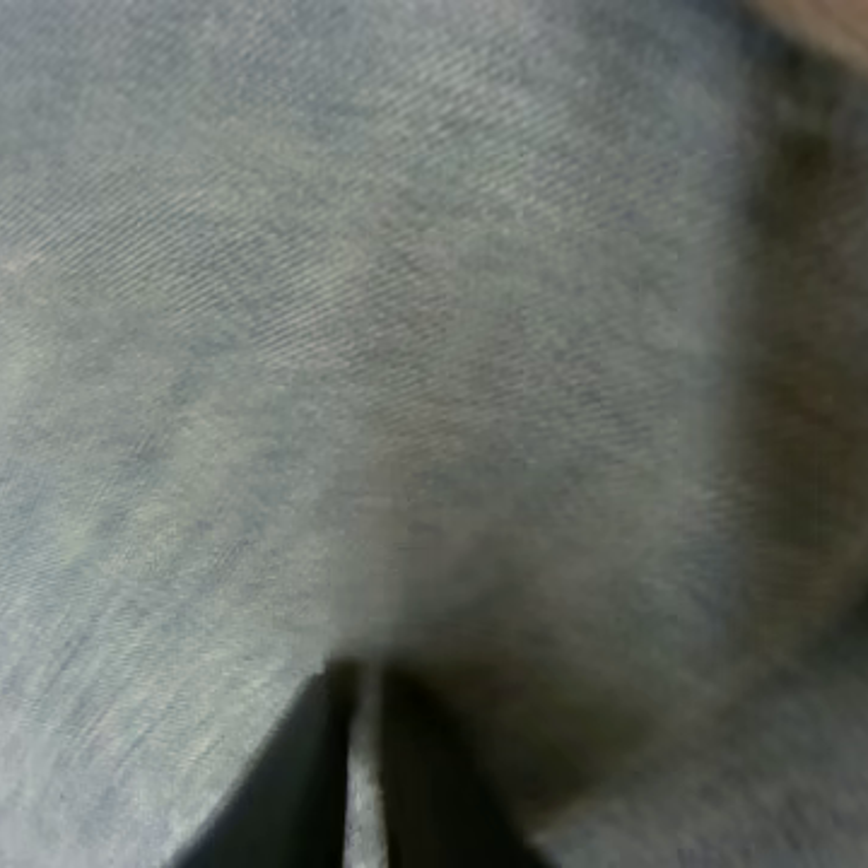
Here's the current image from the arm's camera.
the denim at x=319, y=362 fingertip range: 4 centimetres
